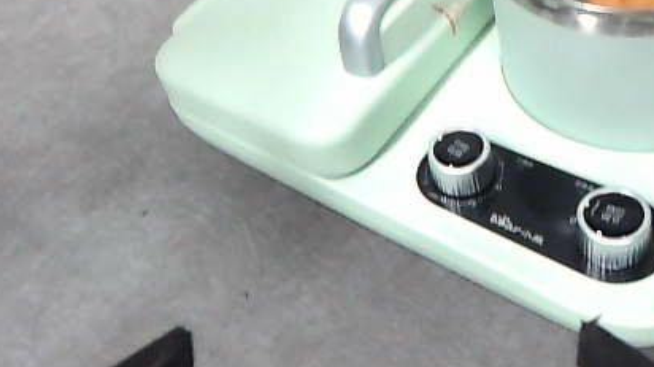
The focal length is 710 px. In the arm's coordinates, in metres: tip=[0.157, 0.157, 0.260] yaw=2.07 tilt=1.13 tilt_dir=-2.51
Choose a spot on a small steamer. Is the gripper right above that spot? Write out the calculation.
Small steamer: at (610, 77)
Where the gripper would land: below the image
Gap right in the image: about 0.073 m
Gap up in the image: about 0.199 m
Image right, in the arm's axes = (cos(yaw), sin(yaw)) = (cos(2.07), sin(2.07)) = (-0.479, 0.878)
Image up, in the arm's axes = (-sin(yaw), cos(yaw)) = (-0.878, -0.479)
Move = gap right * image right + gap up * image up = 0.073 * (-0.479, 0.878) + 0.199 * (-0.878, -0.479) = (-0.210, -0.031) m
New position = tip + move = (0.157, 0.157) + (-0.210, -0.031) = (-0.053, 0.126) m
Distance to move = sqrt((-0.210)^2 + (-0.031)^2) = 0.212 m
Lined up (within 0.02 m)? 0.212 >= 0.02, so no
